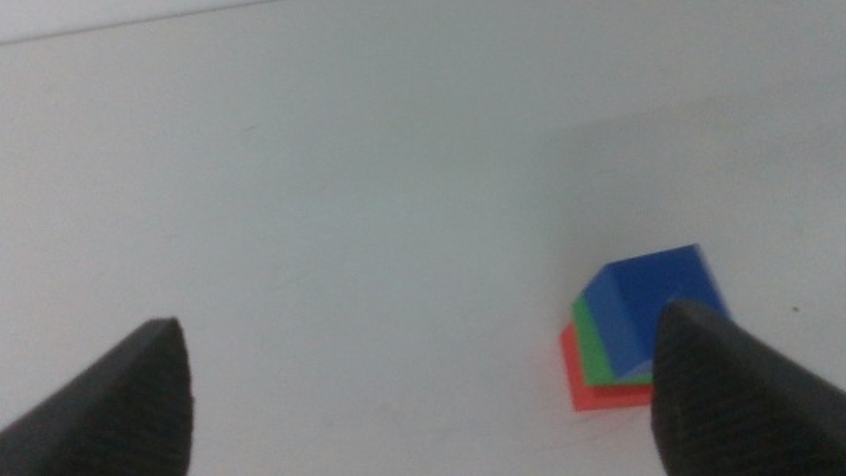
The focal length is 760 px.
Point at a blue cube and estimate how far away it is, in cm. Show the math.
Pixel: (642, 282)
Edge pixels: (598, 329), (715, 284)
Apparent span = √((715 − 598)² + (329 − 284)²) = 125 px
Real span ≈ 6.3 cm
Distance = focal length × real span / apparent span = 760 × 6.3 / 125 = 38.3 cm
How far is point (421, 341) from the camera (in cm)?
51.7
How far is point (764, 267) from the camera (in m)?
0.549
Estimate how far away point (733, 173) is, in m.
0.586
